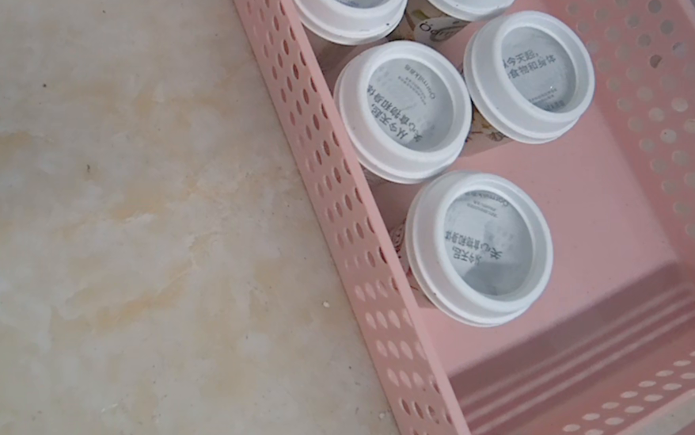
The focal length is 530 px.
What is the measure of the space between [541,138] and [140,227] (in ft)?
0.73

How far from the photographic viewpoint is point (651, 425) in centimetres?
35.1

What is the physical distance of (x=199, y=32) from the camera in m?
0.32

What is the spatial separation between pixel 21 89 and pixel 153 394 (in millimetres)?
176

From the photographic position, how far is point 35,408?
250 millimetres

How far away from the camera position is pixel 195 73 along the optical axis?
1.034ft

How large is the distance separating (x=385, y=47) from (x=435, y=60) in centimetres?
2.8

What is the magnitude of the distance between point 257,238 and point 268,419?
0.295ft

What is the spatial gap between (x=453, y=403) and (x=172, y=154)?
0.18 metres

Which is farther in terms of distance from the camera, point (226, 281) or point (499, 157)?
point (499, 157)

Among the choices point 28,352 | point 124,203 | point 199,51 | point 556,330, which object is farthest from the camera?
point 556,330

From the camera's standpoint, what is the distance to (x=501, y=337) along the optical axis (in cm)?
36.1

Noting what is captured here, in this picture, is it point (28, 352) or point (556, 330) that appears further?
point (556, 330)

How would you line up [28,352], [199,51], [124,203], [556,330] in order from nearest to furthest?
[28,352] → [124,203] → [199,51] → [556,330]

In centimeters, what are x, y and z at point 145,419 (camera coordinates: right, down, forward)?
(-10.5, 9.7, 27.1)

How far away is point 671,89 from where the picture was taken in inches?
15.07

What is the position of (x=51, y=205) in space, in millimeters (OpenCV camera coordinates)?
(-162, -4, 268)

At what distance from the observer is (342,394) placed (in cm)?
31.7

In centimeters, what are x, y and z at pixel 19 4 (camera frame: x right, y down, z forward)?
(-19.8, -12.0, 27.8)

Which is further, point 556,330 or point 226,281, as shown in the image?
point 556,330

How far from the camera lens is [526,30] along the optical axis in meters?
0.32

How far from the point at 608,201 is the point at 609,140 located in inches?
1.62

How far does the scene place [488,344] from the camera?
1.169 feet
